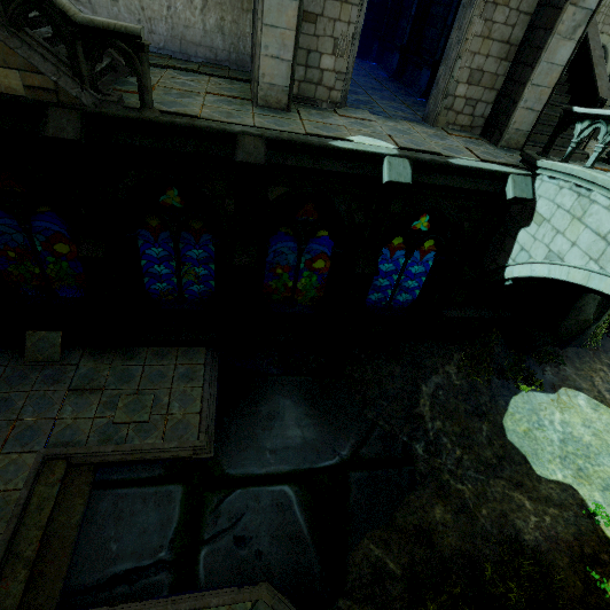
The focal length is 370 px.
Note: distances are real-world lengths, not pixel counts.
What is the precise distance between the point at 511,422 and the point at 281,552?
24.7 feet

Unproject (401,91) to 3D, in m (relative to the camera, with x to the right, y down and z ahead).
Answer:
(3.70, -8.07, 13.82)

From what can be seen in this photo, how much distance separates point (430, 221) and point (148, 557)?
10.1 m

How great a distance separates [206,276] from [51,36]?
677 inches

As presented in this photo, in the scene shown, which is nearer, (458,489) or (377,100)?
(458,489)

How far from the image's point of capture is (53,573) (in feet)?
22.4

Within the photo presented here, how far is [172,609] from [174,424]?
367cm

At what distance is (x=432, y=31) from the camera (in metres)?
13.9

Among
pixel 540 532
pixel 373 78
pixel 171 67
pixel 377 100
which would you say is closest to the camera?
pixel 540 532

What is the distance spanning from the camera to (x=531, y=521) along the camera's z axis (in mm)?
8428

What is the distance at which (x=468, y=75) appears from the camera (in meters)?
9.66

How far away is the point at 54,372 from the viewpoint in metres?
9.76

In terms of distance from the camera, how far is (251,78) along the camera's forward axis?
1050 cm

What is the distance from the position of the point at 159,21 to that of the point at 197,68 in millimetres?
1692

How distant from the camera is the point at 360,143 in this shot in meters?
8.00

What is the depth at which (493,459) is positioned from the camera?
384 inches

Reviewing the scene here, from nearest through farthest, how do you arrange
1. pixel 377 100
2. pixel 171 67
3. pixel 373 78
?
pixel 171 67 < pixel 377 100 < pixel 373 78

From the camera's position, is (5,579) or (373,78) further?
(373,78)

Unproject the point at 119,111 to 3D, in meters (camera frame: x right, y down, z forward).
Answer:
(-3.32, -3.49, 6.89)

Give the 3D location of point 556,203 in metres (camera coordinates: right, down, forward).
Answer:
(5.78, -2.32, 8.13)

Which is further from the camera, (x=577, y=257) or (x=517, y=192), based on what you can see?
(x=517, y=192)

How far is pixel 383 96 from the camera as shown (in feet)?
40.4

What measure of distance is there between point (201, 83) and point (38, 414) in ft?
29.1
